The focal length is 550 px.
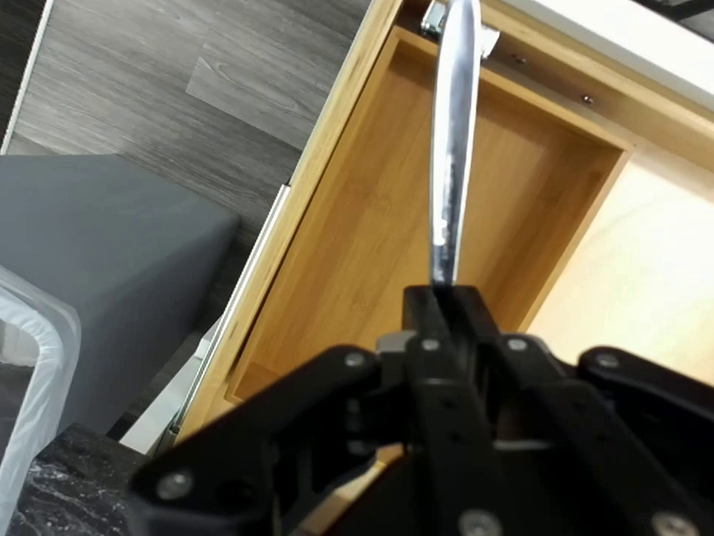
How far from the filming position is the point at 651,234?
0.386 meters

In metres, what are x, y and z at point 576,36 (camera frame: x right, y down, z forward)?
(0.109, -0.116, 0.275)

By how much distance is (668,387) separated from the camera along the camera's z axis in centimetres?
11.2

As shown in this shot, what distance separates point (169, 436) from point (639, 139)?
38.2 cm

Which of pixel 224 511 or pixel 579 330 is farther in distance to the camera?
pixel 579 330

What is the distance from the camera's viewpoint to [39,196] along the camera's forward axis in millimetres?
695

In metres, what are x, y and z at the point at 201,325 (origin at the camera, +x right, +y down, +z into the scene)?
(-0.345, 0.128, 1.205)

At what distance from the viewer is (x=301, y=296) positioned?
401mm

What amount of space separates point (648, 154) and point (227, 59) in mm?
890

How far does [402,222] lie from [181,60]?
2.857 ft

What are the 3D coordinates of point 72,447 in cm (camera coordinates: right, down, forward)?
(-15.3, 9.6, 29.0)

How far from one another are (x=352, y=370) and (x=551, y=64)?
10.07 inches

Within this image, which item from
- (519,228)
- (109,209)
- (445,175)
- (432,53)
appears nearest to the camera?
(445,175)

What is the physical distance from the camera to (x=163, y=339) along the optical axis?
2.964 feet

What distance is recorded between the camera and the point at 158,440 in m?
0.370

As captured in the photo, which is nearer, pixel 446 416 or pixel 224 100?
pixel 446 416

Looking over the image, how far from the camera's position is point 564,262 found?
326 millimetres

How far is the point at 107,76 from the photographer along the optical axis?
3.553 ft

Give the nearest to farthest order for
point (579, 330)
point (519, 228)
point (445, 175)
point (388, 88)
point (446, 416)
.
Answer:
point (446, 416) → point (445, 175) → point (388, 88) → point (519, 228) → point (579, 330)

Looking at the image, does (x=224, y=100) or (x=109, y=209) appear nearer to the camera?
(x=109, y=209)

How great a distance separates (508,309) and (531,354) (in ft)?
0.792

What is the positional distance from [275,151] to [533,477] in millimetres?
1072

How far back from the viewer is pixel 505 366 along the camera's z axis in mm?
121
